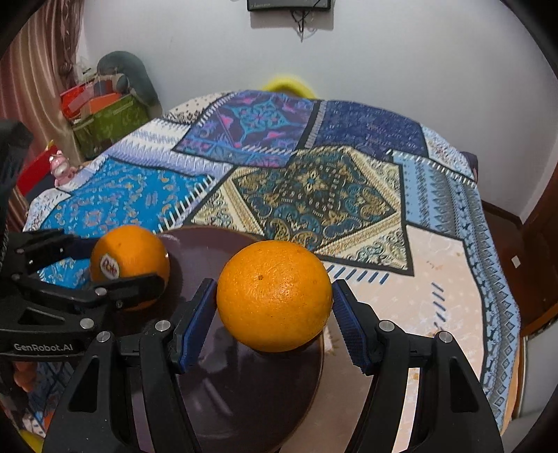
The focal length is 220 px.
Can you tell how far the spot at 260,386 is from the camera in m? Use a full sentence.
The spot at 260,386 appears at a camera distance of 0.109 metres.

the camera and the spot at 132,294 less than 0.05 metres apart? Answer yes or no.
no

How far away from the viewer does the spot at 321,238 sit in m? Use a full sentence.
The spot at 321,238 has a depth from the camera of 0.205 metres.

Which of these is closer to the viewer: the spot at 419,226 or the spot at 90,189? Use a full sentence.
Comparing the spot at 419,226 and the spot at 90,189, the smaller distance from the camera belongs to the spot at 419,226.

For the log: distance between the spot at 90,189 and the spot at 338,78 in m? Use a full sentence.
The distance of the spot at 90,189 from the spot at 338,78 is about 1.112 metres.

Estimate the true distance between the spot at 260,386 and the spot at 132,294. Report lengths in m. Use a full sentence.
The real-world distance between the spot at 260,386 and the spot at 132,294 is approximately 0.094 metres.

